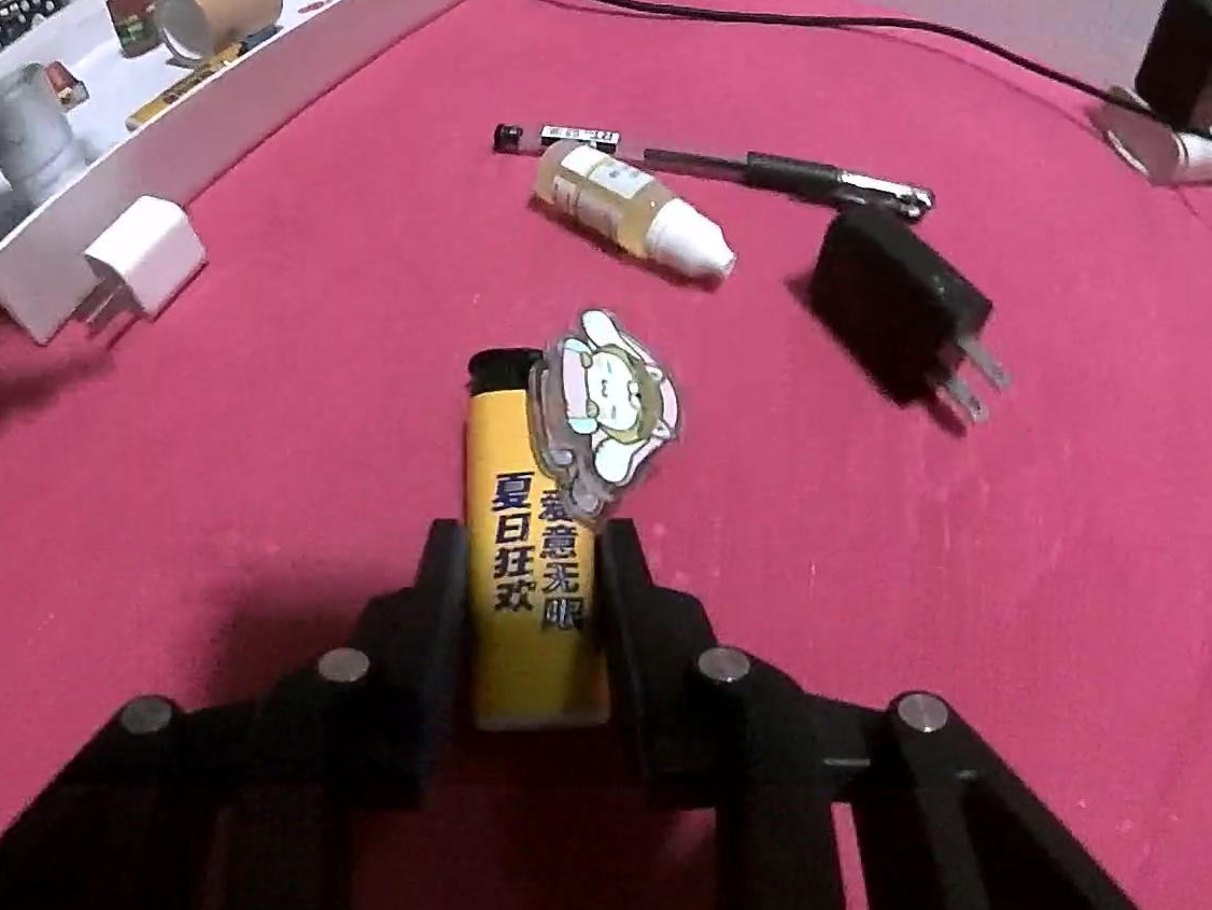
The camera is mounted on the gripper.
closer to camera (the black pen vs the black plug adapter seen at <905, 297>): the black plug adapter
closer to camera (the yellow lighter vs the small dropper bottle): the yellow lighter
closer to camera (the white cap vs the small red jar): the white cap
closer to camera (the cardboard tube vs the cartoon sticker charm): the cartoon sticker charm
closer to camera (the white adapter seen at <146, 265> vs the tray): the white adapter
